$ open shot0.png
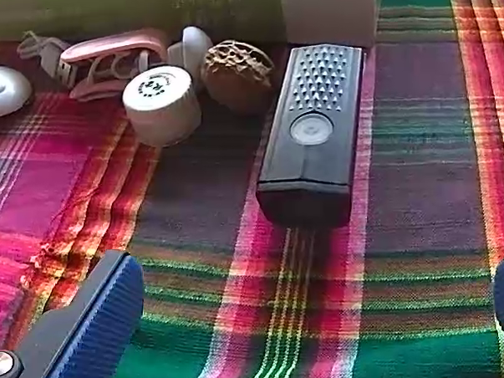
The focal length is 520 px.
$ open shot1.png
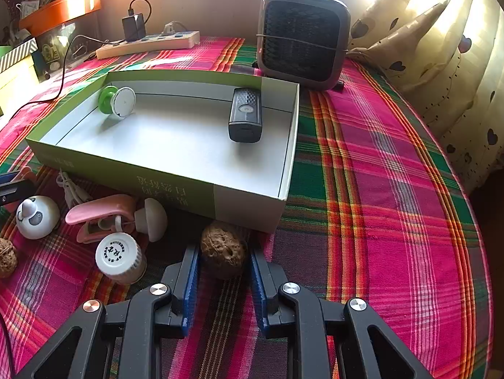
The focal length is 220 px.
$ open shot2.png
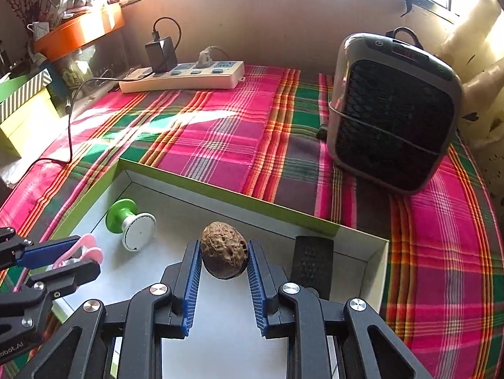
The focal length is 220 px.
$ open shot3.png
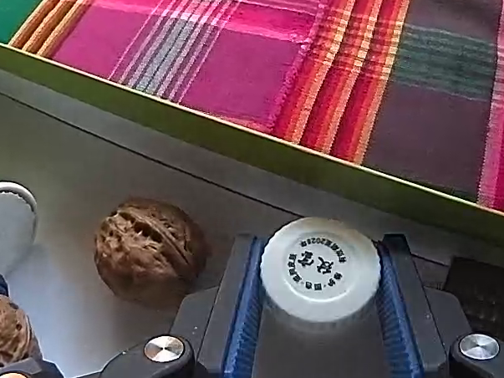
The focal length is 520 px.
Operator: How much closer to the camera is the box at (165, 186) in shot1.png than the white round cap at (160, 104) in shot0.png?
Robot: 4.6 cm
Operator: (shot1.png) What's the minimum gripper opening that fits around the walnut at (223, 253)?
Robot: about 2.4 cm
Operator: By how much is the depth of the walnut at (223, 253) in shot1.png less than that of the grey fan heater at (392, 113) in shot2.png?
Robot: 2.1 cm
